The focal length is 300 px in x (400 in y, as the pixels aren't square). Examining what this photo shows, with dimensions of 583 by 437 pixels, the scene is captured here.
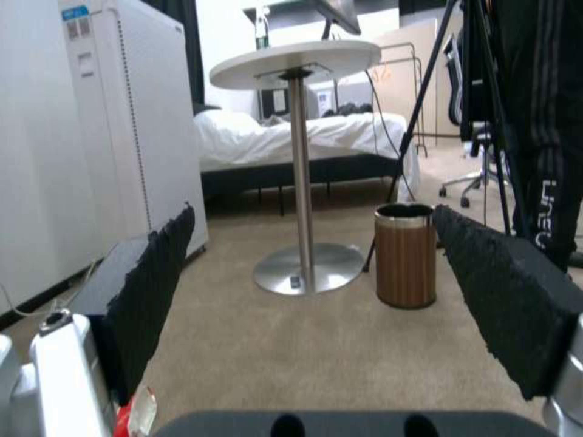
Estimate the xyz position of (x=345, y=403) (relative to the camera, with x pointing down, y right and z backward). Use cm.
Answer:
(34.8, 13.4, -74.1)

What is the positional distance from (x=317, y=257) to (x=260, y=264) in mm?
300

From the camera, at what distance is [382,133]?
223.8 cm

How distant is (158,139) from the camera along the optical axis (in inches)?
57.12

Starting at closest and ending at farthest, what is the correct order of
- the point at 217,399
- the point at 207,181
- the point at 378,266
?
the point at 217,399
the point at 378,266
the point at 207,181

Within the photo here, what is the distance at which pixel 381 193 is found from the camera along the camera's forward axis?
272.7 cm

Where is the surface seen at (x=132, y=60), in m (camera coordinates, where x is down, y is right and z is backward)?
(-0.528, -0.709, -1.293)

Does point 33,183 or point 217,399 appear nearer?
point 217,399

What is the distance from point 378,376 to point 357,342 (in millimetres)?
143

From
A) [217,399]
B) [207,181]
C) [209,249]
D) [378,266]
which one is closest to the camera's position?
[217,399]

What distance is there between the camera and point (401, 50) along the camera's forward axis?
513.3 centimetres

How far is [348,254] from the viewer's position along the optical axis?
155.0cm

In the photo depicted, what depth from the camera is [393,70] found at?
5.128 m

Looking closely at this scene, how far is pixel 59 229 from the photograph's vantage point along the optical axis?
1541mm

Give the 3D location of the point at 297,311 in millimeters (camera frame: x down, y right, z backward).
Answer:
(270, 20, -1151)

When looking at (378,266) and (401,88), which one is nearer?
(378,266)

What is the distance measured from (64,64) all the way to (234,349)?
5.144 feet

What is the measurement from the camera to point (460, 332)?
934 millimetres

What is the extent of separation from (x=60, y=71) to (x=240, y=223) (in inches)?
52.54

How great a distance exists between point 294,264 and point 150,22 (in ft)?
3.728

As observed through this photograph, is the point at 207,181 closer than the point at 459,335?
No

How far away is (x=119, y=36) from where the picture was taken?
1239 mm

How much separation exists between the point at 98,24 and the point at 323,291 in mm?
1277
